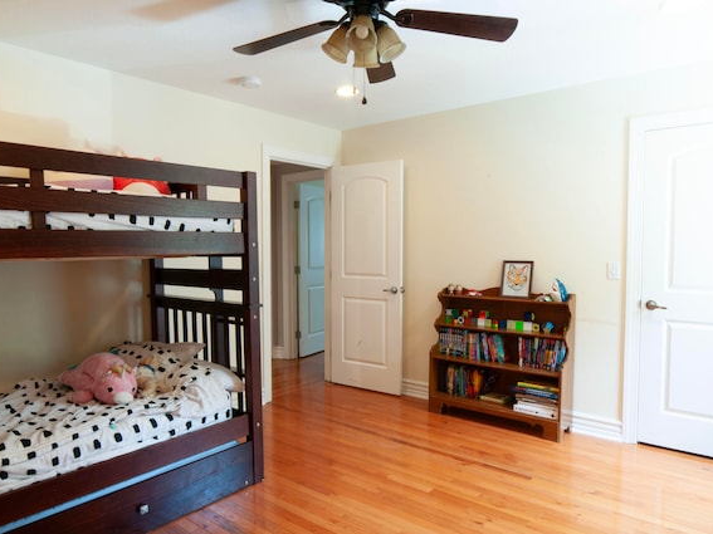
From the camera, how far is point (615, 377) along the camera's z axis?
10.1 feet

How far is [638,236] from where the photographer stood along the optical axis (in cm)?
296

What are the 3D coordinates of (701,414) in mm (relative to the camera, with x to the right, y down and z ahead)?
(2034, 868, 2788)

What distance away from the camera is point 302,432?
3.19 metres

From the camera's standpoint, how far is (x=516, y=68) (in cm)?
281

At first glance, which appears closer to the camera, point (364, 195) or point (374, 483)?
point (374, 483)

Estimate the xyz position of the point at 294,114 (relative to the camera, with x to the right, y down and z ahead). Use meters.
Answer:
(-0.49, -1.22, 3.84)

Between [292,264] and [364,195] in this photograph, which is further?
[292,264]

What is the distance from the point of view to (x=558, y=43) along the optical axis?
2443mm

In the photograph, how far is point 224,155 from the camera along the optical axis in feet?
11.4

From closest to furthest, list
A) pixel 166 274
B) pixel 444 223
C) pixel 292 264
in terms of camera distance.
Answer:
1. pixel 166 274
2. pixel 444 223
3. pixel 292 264

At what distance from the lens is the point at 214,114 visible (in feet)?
11.1

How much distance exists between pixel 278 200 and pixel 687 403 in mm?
4102

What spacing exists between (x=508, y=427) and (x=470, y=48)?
7.93 ft

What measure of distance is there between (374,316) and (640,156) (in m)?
2.26

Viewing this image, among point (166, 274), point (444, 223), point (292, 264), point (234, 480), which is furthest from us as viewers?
point (292, 264)

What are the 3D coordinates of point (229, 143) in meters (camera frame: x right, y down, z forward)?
(-0.92, -0.89, 3.49)

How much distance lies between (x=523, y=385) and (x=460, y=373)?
1.53 feet

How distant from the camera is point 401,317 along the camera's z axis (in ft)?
12.9

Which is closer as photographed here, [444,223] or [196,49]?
[196,49]

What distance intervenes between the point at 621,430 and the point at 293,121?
328 cm

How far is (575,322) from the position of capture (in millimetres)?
3186

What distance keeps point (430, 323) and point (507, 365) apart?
2.51 ft
